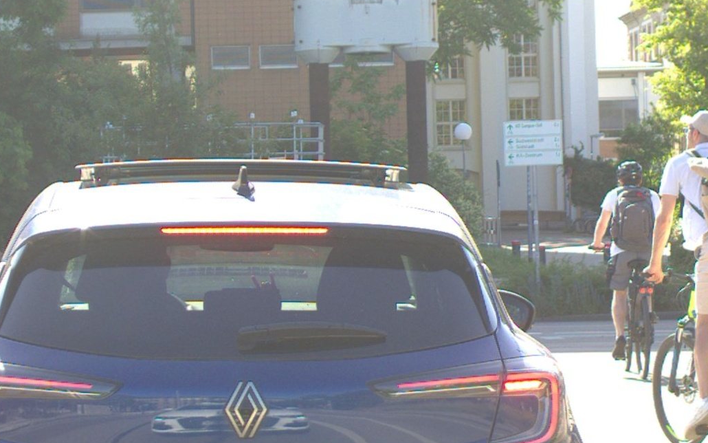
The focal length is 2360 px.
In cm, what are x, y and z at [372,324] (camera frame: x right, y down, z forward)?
(4, 23, 538)

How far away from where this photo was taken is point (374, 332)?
5401mm

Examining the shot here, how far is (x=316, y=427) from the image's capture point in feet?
17.5

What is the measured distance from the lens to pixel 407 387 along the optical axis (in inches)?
212

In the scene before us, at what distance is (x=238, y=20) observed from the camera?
79395 millimetres

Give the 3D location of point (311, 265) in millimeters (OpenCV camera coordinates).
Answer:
(-101, 104, 5605)

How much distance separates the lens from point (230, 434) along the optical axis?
209 inches

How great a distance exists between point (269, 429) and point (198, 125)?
3586cm

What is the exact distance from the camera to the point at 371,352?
5.45m

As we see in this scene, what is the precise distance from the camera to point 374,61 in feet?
221

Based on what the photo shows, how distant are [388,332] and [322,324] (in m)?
0.22

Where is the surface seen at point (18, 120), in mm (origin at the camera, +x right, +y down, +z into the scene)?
(-7790, -2326, 54646)

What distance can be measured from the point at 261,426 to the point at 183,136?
35.9m

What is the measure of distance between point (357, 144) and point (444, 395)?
192 feet

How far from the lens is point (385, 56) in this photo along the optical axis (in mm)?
67600

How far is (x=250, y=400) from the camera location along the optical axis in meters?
5.34
